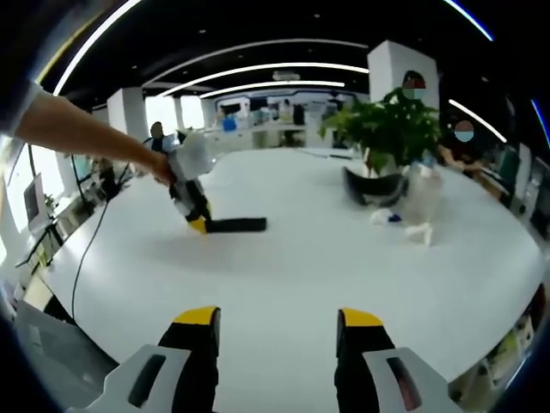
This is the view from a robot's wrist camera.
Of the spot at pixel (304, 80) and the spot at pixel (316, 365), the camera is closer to the spot at pixel (316, 365).
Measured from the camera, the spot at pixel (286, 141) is 3.9 m away.
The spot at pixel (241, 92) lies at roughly 4.4 m from the camera.
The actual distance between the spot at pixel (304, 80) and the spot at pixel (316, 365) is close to 5.9 m.
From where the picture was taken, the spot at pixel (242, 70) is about 3.3 m away.
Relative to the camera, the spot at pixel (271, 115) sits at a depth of 3.9 m.
